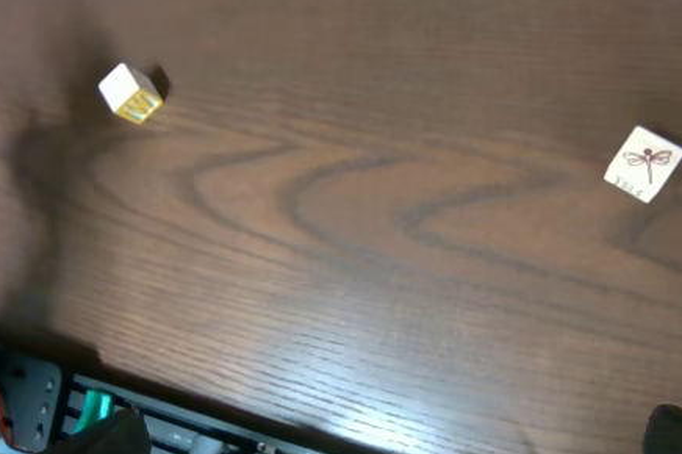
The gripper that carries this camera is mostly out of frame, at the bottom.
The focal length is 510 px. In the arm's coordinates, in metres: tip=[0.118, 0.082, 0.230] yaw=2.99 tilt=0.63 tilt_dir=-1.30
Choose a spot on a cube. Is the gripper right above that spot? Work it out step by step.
Cube: pixel (129, 90)
Where the gripper would land: (498, 364)
Error right in the image ≈ -0.281 m
Error up in the image ≈ 0.209 m
Image right, in the arm's axes = (cos(yaw), sin(yaw)) = (cos(2.99), sin(2.99)) = (-0.989, 0.151)
Image up, in the arm's axes = (-sin(yaw), cos(yaw)) = (-0.151, -0.989)
Move = error right · image right + error up · image up = -0.281 · (-0.989, 0.151) + 0.209 · (-0.151, -0.989) = (0.246, -0.249) m
New position = tip + move = (0.118, 0.082) + (0.246, -0.249) = (0.364, -0.167) m
Distance to move = √(0.246² + (-0.249)²) = 0.350 m
Lined up (within 0.02 m)? 0.350 ≥ 0.02, so no
